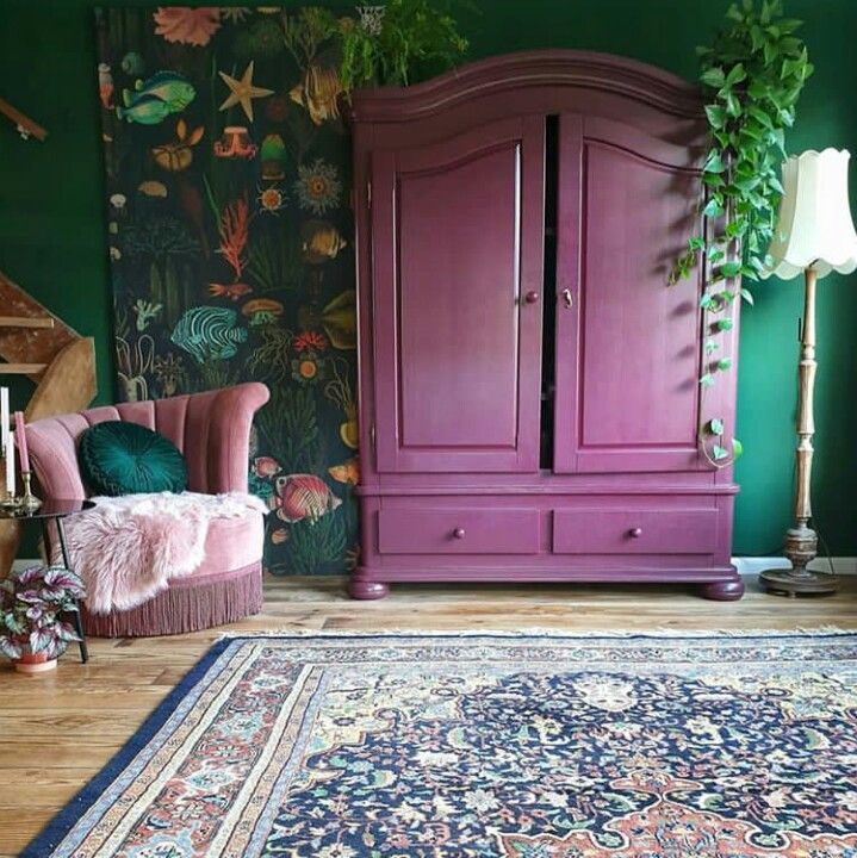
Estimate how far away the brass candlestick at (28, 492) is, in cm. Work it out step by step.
Edge pixels: (21, 473), (34, 513)
Actual span ≈ 11.7 cm
Span in pixels = √((34 - 21)² + (513 - 473)²) = 42 px
Focal length ≈ 730 px
Depth = focal length × actual span / span in pixels = 730 × 11.7 / 42 = 203.4 cm
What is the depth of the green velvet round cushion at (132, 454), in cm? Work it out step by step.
Edge pixels: (77, 458), (184, 458)
Actual span ≈ 37.7 cm
Span in pixels = 184 - 77 = 107 px
Depth = focal length × actual span / span in pixels = 730 × 37.7 / 107 = 257.2 cm
